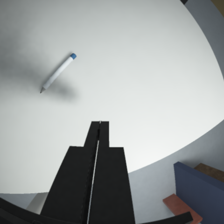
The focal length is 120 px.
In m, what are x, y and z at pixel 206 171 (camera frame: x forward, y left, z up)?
(0.978, -1.114, -0.685)

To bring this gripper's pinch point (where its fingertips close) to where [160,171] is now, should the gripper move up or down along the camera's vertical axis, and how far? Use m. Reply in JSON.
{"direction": "down", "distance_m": 0.615}

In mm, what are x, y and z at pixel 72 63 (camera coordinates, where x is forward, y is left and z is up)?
(206, 75, 92)

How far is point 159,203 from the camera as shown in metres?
1.087

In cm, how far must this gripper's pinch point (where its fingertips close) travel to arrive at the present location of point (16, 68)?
22.5

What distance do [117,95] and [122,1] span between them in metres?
0.276

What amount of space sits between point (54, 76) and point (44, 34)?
0.393 ft

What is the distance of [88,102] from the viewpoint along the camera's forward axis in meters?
0.206

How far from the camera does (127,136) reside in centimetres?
21.3

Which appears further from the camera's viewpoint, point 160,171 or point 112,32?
point 160,171

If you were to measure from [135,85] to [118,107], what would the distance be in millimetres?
53

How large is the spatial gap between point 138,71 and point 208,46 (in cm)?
31.3

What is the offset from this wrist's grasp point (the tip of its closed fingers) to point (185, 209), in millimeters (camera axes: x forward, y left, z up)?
(635, -790, -985)

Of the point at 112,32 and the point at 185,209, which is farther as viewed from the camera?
the point at 185,209

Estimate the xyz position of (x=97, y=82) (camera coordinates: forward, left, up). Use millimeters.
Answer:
(210, 26, 52)

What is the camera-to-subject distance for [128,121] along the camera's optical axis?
215 millimetres

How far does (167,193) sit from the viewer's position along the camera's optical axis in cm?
110.5

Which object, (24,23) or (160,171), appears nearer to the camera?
(24,23)

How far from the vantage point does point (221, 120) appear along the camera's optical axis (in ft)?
0.836

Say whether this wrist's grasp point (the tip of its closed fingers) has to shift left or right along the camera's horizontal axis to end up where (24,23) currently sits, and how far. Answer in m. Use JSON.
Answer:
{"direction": "left", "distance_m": 0.212}

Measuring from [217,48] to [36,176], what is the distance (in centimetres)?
275.8

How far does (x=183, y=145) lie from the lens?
230mm

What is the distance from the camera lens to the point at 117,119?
0.212 metres

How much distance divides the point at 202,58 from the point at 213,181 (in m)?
0.927

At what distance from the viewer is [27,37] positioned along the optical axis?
193 millimetres
